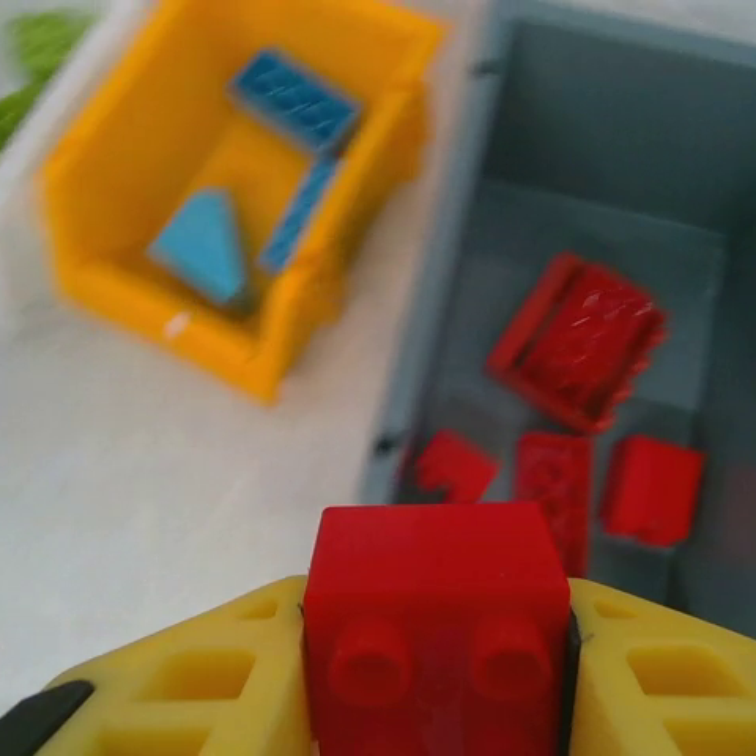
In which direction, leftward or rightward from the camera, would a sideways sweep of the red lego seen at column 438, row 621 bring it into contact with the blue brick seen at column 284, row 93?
leftward
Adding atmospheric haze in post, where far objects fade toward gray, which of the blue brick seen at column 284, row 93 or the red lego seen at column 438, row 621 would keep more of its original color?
the red lego
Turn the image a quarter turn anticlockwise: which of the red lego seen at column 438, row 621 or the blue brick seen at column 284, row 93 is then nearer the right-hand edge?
the red lego
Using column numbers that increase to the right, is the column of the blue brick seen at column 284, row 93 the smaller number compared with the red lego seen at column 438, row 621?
yes
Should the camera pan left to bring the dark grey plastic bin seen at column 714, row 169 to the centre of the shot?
no
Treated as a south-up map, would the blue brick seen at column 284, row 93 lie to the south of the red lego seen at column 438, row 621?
yes
